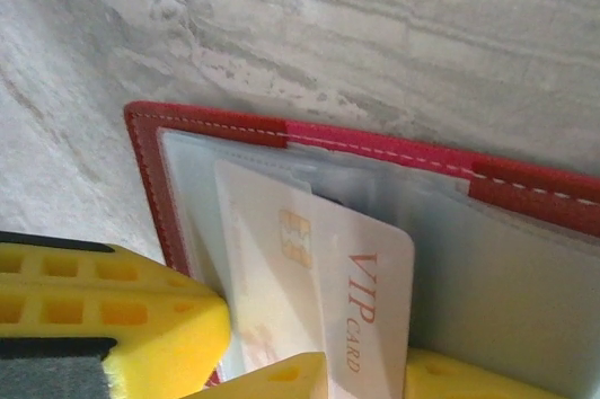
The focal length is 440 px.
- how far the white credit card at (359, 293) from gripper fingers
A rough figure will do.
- 2 cm
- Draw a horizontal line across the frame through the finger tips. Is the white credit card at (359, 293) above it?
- yes
